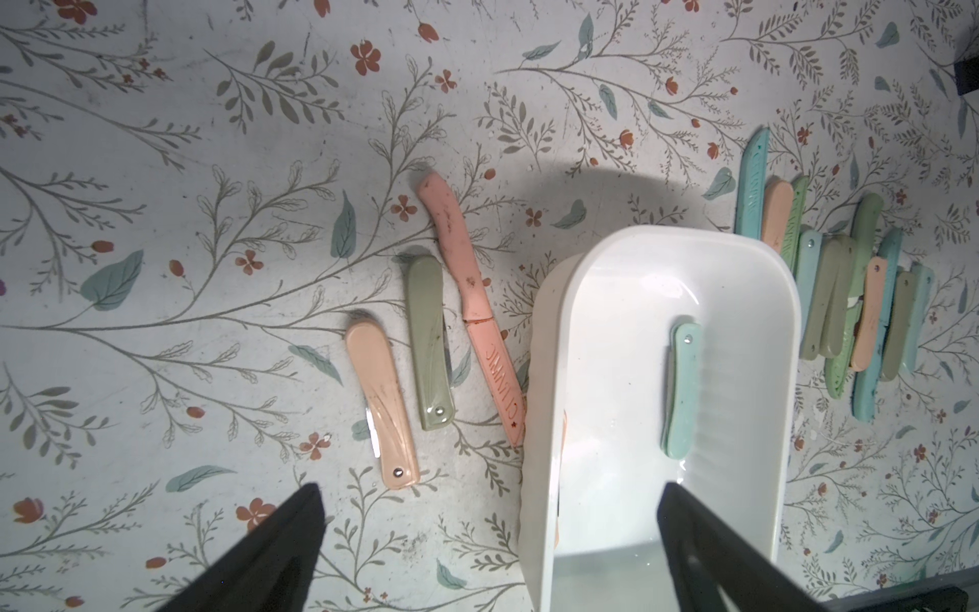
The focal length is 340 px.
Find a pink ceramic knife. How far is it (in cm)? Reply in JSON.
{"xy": [436, 196], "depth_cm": 20.1}
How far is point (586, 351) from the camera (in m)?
0.241
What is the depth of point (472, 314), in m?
0.215
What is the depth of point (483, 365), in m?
0.222
